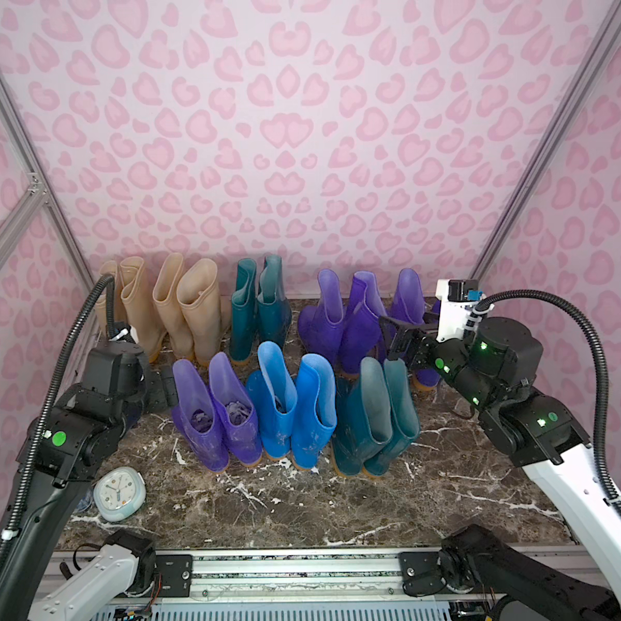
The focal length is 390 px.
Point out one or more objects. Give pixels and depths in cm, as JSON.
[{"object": "purple boot shaft in pile", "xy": [366, 309], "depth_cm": 84.1}, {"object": "teal boot lying in pile", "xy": [275, 314], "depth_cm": 87.3}, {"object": "beige boot with paper stuffing", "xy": [197, 287], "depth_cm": 94.2}, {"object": "teal boot standing at back", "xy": [242, 322], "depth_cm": 90.8}, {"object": "mint alarm clock", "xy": [119, 493], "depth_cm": 83.0}]
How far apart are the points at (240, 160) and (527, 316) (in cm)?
84.3
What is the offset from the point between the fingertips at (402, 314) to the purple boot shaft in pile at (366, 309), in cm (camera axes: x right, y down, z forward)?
-1.4, -1.9, 17.9
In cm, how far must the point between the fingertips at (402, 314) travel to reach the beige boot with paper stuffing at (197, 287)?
49.1
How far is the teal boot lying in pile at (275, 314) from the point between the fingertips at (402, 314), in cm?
29.8
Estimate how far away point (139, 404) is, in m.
0.546
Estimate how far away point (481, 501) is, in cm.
84.0
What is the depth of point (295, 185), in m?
0.991
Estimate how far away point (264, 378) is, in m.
0.736
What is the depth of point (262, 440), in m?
0.870
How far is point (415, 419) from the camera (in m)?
0.676
